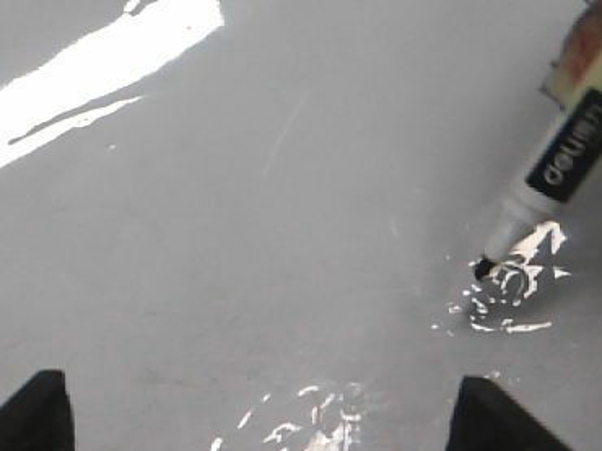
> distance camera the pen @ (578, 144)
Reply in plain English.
Roughly 19.9 cm.
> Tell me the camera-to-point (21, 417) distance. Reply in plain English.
I'd estimate 9.4 cm.
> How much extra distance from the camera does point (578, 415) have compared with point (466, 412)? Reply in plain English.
It's 12.7 cm farther away.
